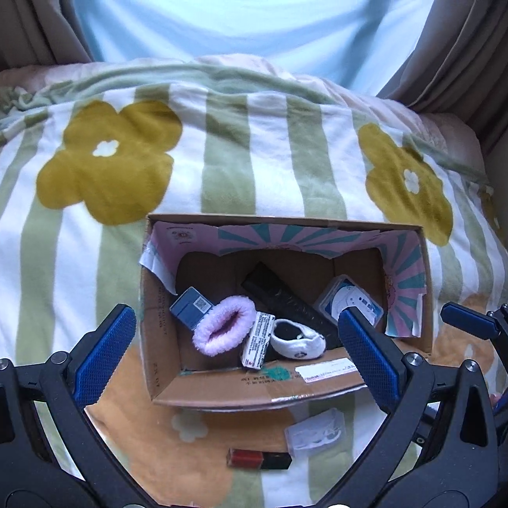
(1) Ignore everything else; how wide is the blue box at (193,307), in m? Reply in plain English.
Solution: A grasp on the blue box at (193,307) requires a jaw opening of about 0.03m.
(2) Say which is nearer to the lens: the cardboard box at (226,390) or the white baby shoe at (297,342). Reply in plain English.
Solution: From the camera's viewpoint, the closer of the cardboard box at (226,390) and the white baby shoe at (297,342) is the cardboard box.
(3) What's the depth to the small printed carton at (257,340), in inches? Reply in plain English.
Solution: Along the camera's viewing axis, the small printed carton at (257,340) is 9in out.
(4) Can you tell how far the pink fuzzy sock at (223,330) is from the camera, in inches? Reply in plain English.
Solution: The camera is separated from the pink fuzzy sock at (223,330) by 9in.
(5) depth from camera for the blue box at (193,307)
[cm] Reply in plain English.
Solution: The blue box at (193,307) lies at roughly 23cm from the camera.
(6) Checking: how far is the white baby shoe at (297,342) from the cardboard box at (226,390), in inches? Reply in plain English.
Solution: A straight line from the white baby shoe at (297,342) to the cardboard box at (226,390) would be 3in long.
